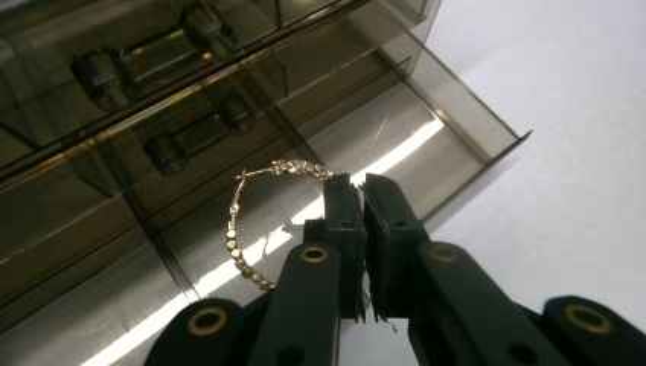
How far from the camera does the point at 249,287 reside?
0.455 ft

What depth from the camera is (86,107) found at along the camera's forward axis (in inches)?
3.16

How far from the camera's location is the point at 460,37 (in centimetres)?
20.3

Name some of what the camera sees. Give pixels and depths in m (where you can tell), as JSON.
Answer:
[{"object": "open drawer", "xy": [427, 130], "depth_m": 0.173}, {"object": "gold bracelet", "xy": [250, 221]}]

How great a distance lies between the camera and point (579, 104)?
187 mm

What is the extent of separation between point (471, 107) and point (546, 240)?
78mm

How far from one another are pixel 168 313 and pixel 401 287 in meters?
0.104

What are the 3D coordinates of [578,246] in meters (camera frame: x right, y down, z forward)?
(0.120, 0.030, 0.155)

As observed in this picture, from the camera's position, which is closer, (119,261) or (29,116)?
(29,116)

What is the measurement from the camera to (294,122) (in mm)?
165

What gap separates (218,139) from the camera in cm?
10.7

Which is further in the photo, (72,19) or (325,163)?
(325,163)

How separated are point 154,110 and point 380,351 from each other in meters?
0.120

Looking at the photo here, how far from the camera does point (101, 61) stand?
2.78 inches

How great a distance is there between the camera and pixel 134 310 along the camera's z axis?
133 mm

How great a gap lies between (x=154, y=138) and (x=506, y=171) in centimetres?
16.0

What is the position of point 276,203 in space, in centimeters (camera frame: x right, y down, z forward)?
(-2.2, 0.9, 15.4)

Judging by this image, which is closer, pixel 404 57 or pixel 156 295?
pixel 156 295
